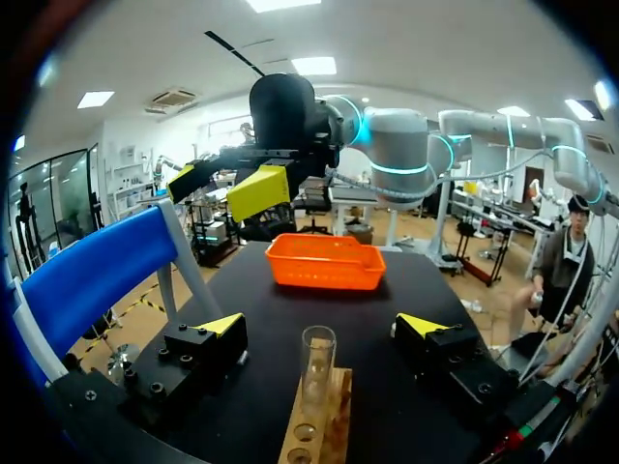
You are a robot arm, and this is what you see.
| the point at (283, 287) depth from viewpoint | 0.51 m |
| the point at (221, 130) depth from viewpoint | 4.78 m |
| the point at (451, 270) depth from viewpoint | 2.03 m |
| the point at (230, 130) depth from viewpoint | 4.78 m |
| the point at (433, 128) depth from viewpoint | 4.32 m |
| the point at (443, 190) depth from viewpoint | 2.07 m |
